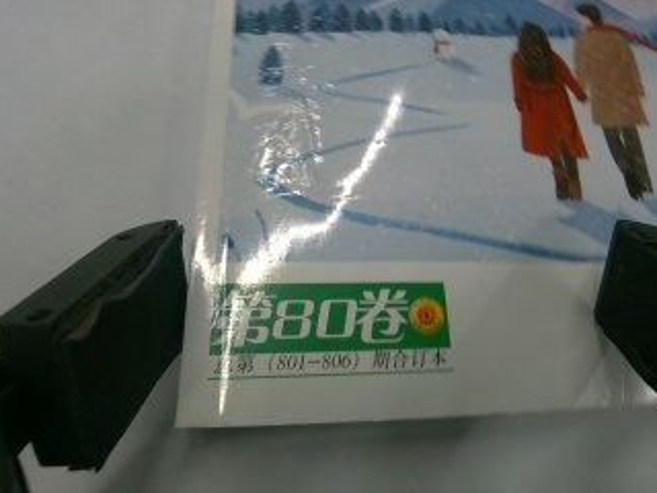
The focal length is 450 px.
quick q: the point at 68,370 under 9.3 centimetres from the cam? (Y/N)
Y
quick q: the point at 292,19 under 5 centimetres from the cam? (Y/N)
N
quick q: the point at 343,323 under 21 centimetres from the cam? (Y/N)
Y
